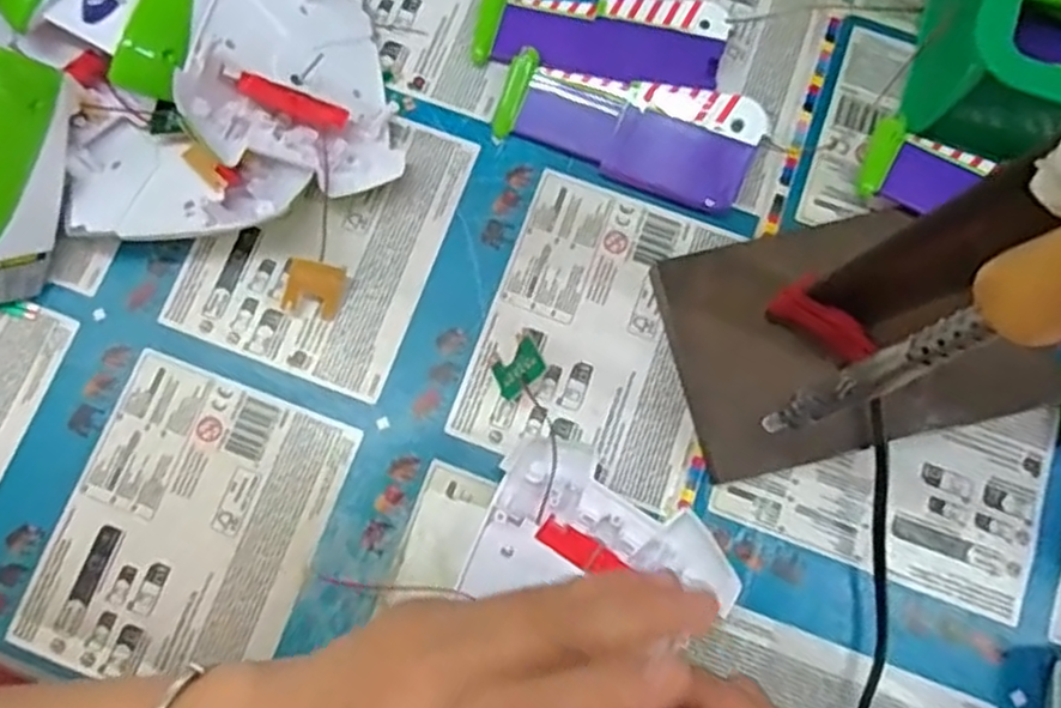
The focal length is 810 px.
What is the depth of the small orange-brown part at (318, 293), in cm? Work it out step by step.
Edges: (284, 277), (345, 292)
Real span ≈ 2.9 cm
Span in pixels = √((345 - 284)² + (292 - 277)²) = 63 px
Depth = focal length × real span / span in pixels = 810 × 2.9 / 63 = 37.3 cm
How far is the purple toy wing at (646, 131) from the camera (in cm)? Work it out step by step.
Edges: (500, 93), (754, 161)
Real span ≈ 12.3 cm
Span in pixels = √((754 - 500)² + (161 - 93)²) = 263 px
Depth = focal length × real span / span in pixels = 810 × 12.3 / 263 = 37.9 cm
